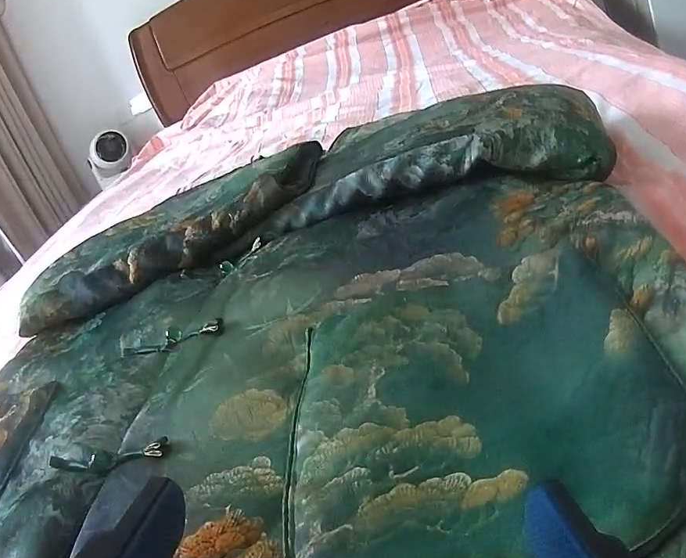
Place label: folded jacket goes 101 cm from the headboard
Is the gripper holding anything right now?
No, its fingers are apart with nothing gripped between them.
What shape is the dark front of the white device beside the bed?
Round
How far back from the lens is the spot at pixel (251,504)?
Approx. 0.17 meters
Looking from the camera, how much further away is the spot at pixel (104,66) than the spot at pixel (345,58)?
Approx. 0.56 meters
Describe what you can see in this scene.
A garment with a cloud-like pattern is spread out on a bed with striped bedding and a wooden headboard. A curtain hangs on the left, and a rounded white device with a dark front stands beside the bed. Two dark blue gripper fingers show at the bottom of the view.
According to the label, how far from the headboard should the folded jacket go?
It should go 101 cm from the headboard.
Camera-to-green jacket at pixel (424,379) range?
Approx. 0.19 meters
